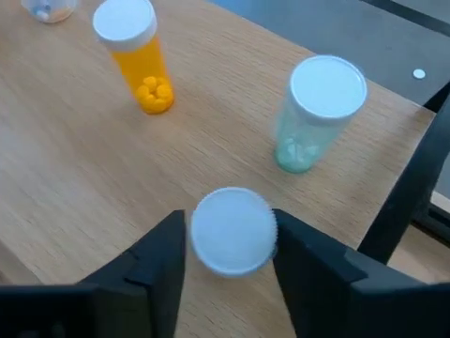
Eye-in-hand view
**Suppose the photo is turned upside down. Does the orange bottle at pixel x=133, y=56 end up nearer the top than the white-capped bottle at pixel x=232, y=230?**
No.

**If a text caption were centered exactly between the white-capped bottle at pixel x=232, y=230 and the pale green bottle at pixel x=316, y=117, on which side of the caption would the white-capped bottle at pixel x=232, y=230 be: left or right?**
Left.

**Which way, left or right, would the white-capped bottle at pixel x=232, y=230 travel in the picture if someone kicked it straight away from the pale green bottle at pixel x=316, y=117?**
Left.

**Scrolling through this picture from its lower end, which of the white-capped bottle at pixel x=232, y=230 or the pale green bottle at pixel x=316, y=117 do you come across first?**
The white-capped bottle.

